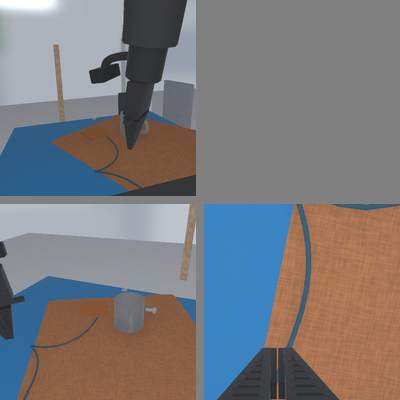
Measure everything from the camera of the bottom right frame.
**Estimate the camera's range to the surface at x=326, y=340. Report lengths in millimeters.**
Depth: 242 millimeters.

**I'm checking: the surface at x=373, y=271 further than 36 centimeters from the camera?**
No.

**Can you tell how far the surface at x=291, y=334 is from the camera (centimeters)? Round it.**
Somewhere near 23 centimeters.

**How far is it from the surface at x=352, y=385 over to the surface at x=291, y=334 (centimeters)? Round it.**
approx 7 centimeters

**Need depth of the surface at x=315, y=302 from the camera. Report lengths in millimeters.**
236 millimeters, roughly.

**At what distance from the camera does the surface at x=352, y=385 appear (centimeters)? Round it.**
I'd estimate 25 centimeters.

